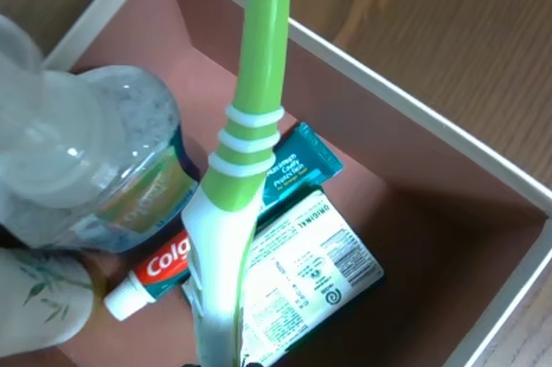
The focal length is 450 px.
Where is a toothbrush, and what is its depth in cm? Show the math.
Location: (218, 214)
Edge pixels: (183, 217), (253, 226)
Size in pixels = sqrt((253 - 183)**2 + (226 - 217)**2) = 71 px
True size ~ 1.1 cm
Depth = focal length * true size / size in pixels = 450 * 1.1 / 71 = 7.0 cm
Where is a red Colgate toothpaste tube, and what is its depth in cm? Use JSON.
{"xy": [309, 164], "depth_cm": 23.4}
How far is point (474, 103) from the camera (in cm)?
24.4
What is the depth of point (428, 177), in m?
0.195
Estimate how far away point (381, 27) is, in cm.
25.6
